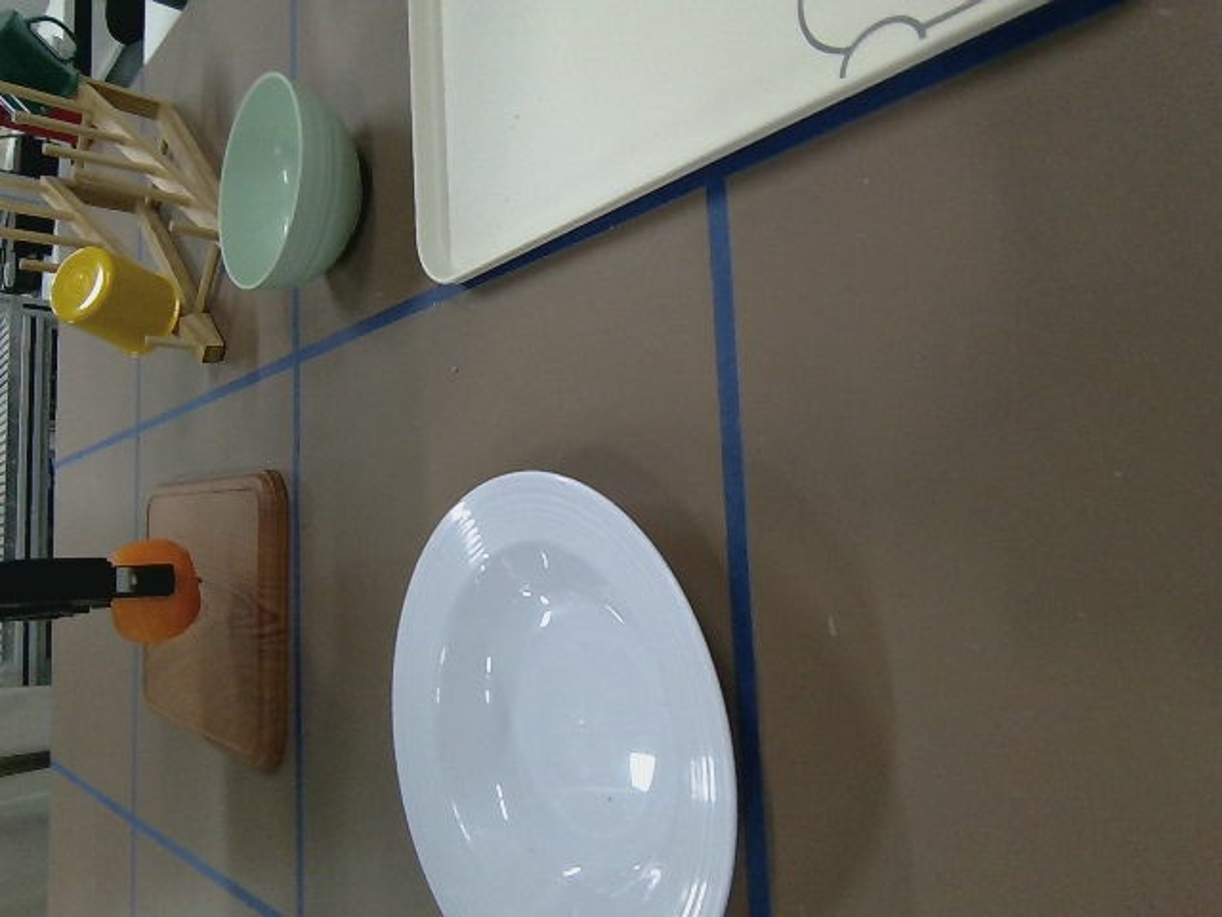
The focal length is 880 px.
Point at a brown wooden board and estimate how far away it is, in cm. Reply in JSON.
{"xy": [214, 679], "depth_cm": 69.8}
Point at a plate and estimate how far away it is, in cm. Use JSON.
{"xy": [566, 753], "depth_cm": 38.8}
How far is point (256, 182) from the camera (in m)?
0.606
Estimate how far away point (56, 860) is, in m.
1.140
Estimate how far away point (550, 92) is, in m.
0.426
